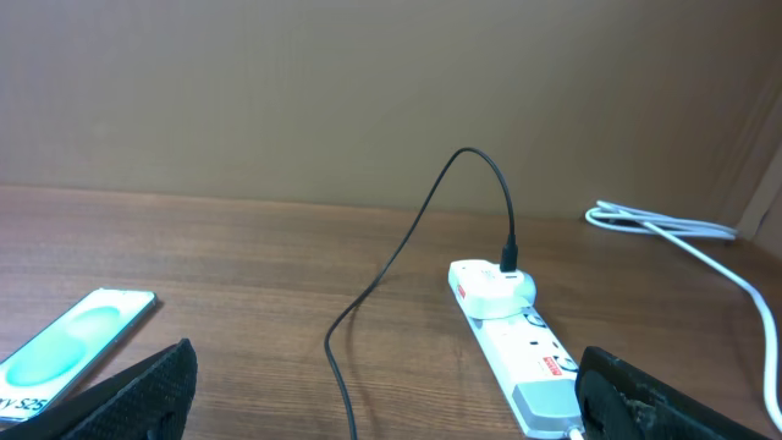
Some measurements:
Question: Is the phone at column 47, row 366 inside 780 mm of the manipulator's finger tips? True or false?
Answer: True

